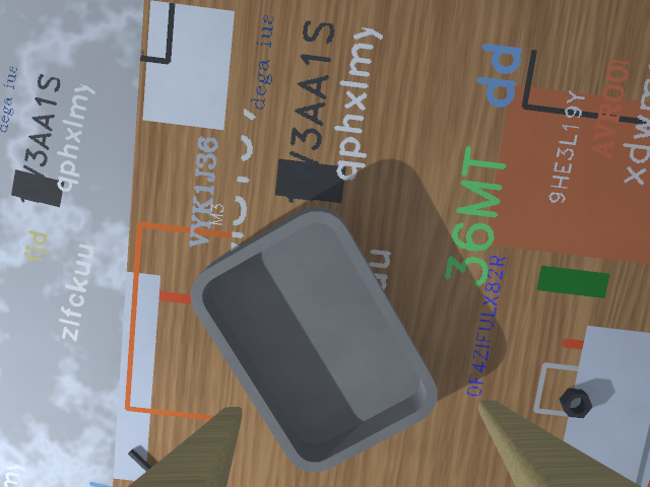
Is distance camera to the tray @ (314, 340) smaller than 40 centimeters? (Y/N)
Y
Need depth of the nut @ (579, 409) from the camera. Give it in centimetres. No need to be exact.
~30 centimeters
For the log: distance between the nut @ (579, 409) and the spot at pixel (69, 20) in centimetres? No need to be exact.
~31 centimeters
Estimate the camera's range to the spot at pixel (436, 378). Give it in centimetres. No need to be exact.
~30 centimeters
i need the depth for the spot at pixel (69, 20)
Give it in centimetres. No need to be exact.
~27 centimeters
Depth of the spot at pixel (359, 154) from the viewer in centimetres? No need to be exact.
~28 centimeters
